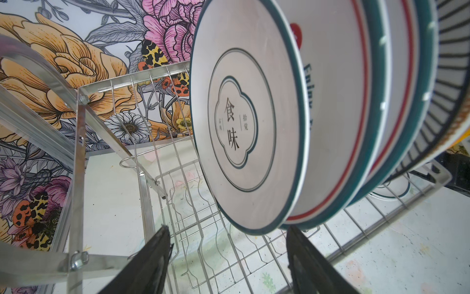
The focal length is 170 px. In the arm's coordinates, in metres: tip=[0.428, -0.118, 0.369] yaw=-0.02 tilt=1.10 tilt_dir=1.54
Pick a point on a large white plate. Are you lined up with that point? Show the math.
Large white plate: at (248, 89)
Going straight down, the gripper lands at: (224, 264)
Offset right in the image ≈ 0.014 m
Offset up in the image ≈ 0.086 m
Image right, in the arm's axes = (cos(yaw), sin(yaw)) = (cos(-0.02), sin(-0.02)) = (1.000, -0.020)
Image up, in the arm's axes = (-sin(yaw), cos(yaw)) = (0.020, 1.000)
Move = offset right × image right + offset up × image up = 0.014 × (1.000, -0.020) + 0.086 × (0.020, 1.000) = (0.016, 0.086) m
Goal = tip + move = (0.428, -0.118) + (0.016, 0.086) = (0.444, -0.032) m
Distance to move = √(0.016² + 0.086²) = 0.087 m
Lined up (within 0.02 m)? 0.087 ≥ 0.02, so no
